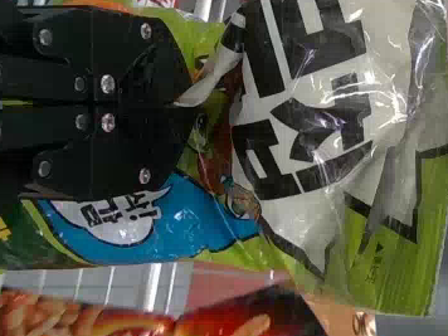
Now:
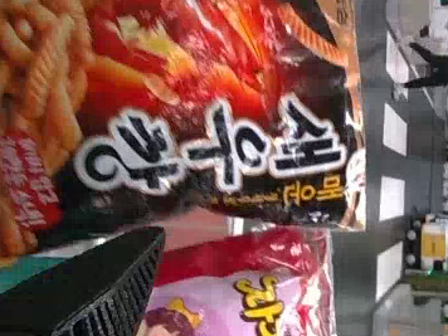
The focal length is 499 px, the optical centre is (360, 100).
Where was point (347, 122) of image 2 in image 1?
out of view
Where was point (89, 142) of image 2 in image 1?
out of view
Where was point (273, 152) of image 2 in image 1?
out of view
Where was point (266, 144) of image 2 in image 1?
out of view
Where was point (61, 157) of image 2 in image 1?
out of view
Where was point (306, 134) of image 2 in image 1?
out of view
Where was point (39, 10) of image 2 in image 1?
out of view
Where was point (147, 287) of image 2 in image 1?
out of view
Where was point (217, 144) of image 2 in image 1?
out of view
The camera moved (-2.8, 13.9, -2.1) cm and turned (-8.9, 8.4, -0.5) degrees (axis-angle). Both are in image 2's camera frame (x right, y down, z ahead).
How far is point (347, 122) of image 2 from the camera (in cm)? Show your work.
Match in image 1: out of view, so can't triangulate
Depth by eye ~ 26.9 cm
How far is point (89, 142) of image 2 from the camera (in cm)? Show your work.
Match in image 1: out of view, so can't triangulate
Depth by eye ~ 23.5 cm
